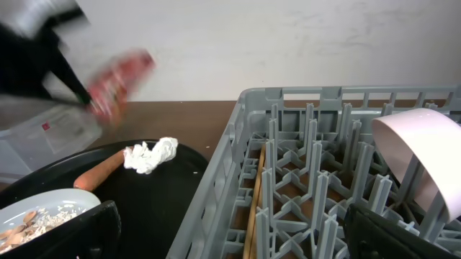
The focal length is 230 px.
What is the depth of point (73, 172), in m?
0.422
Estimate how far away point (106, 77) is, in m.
0.345
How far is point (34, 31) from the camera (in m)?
0.249
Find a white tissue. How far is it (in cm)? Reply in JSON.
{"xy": [142, 159], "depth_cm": 39.1}
